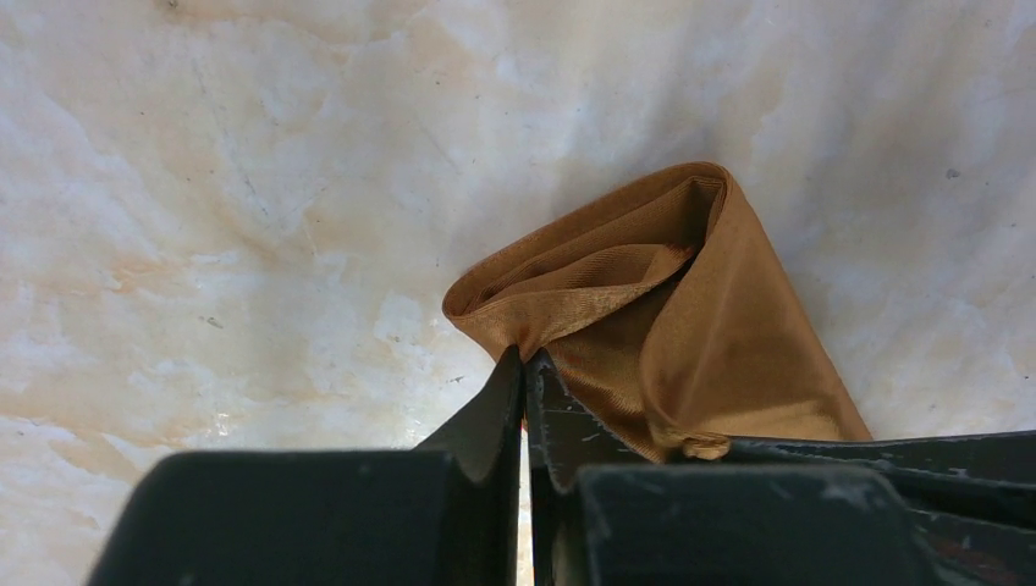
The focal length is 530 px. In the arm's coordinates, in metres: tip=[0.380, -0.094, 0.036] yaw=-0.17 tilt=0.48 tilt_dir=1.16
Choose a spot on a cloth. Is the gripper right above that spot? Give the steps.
Cloth: at (642, 286)
Going straight down, the gripper lands at: (519, 331)
Error right in the picture ~ 0.031 m
Error up in the picture ~ 0.023 m
Picture right, in the arm's axes = (cos(yaw), sin(yaw)) = (cos(-0.17), sin(-0.17)) = (0.986, -0.169)
Picture up, in the arm's axes = (-sin(yaw), cos(yaw)) = (0.169, 0.986)
Move = error right * picture right + error up * picture up = 0.031 * (0.986, -0.169) + 0.023 * (0.169, 0.986) = (0.034, 0.017) m
Target = tip + move = (0.380, -0.094) + (0.034, 0.017) = (0.414, -0.077) m
Distance to move = sqrt(0.034**2 + 0.017**2) = 0.038 m
Lined up (within 0.02 m)? 0.038 >= 0.02, so no
